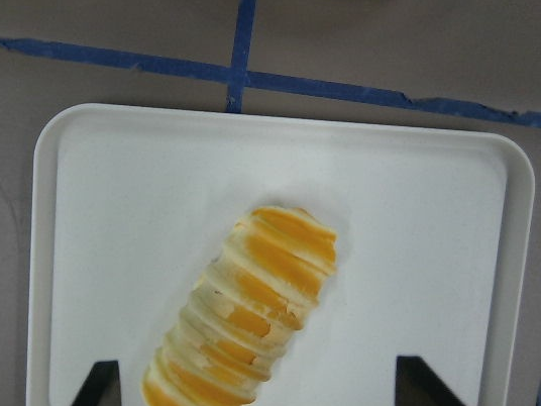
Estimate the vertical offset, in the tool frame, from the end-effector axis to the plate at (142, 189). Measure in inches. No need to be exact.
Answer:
up by 2 inches
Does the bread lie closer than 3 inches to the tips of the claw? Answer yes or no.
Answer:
no
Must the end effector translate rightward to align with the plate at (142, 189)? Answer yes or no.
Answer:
no
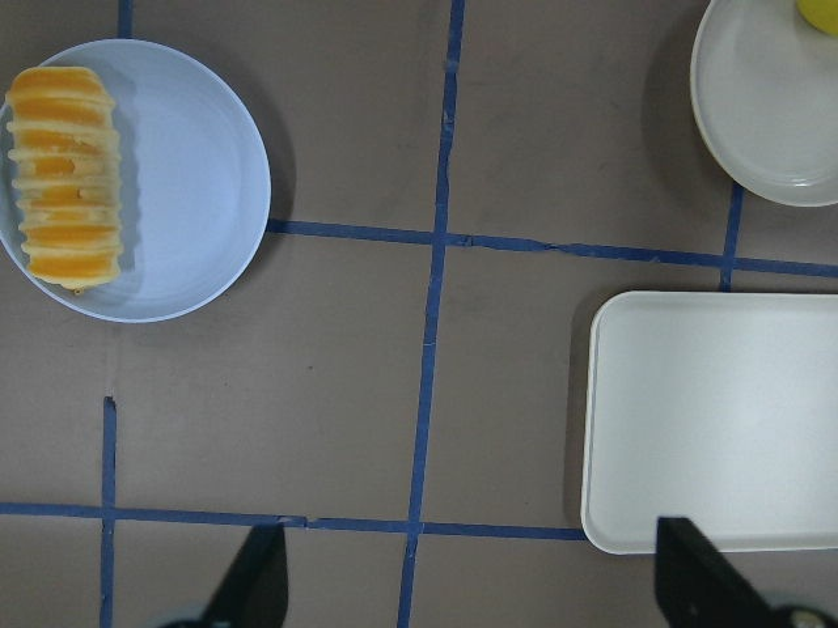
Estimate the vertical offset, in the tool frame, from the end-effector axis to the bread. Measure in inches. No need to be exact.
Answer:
up by 5 inches
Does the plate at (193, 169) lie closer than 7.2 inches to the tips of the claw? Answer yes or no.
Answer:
no
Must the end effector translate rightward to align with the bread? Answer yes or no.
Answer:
no
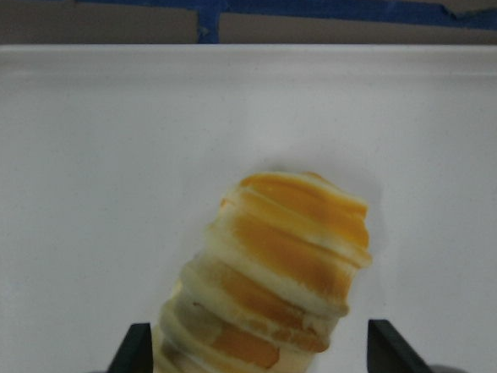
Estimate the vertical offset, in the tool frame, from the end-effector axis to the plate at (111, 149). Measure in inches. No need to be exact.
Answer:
up by 3 inches
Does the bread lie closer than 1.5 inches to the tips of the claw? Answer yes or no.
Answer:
yes
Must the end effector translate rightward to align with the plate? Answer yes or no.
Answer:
no
